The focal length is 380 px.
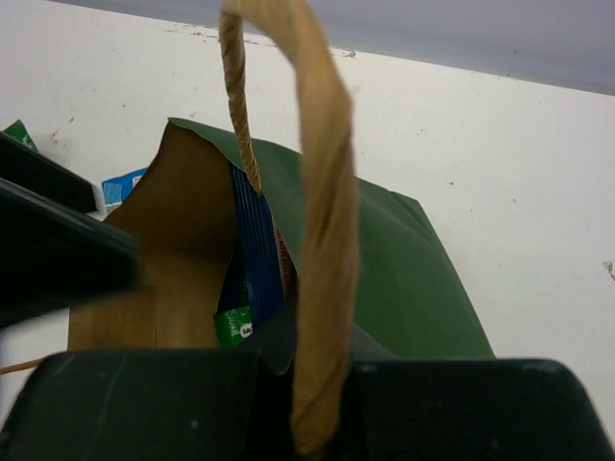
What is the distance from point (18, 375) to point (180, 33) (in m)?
0.490

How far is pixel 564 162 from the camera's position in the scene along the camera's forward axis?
0.468m

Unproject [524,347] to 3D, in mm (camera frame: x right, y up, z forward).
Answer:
(216, -114, 387)

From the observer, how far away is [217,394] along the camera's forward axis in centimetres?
3.2

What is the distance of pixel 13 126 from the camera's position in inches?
17.23

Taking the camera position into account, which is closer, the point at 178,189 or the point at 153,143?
the point at 178,189

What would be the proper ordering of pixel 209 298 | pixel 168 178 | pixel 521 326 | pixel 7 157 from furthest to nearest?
pixel 521 326
pixel 209 298
pixel 168 178
pixel 7 157

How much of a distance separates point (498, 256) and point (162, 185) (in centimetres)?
36.9

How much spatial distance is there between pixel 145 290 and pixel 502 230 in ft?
1.248

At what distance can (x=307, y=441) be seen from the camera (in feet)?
0.203

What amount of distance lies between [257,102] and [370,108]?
152 millimetres

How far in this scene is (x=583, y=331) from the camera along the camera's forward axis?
1.287 feet

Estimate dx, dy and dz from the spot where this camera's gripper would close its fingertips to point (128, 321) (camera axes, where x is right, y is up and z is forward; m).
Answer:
(-0.115, -0.035, 0.084)

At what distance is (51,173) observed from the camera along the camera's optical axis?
0.151m

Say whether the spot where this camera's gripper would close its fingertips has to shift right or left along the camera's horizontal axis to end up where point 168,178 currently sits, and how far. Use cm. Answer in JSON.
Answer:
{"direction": "left", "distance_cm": 7.3}

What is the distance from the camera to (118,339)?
228mm

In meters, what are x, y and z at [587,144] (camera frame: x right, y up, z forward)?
(0.348, 0.118, 0.477)

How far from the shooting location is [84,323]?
21.7cm

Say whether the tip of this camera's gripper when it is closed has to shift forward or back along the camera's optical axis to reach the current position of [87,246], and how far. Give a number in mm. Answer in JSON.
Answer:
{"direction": "back", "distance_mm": 56}

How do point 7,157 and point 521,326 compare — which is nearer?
point 7,157

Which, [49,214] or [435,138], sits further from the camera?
[435,138]

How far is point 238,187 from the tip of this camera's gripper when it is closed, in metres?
0.073

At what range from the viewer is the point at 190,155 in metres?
0.185

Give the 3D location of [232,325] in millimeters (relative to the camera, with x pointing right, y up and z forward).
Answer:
(-58, -62, 265)

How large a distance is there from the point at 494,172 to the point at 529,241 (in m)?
0.095

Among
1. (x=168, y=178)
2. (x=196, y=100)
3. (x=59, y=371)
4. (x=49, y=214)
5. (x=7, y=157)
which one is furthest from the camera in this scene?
(x=196, y=100)

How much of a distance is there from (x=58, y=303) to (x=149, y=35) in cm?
59.3
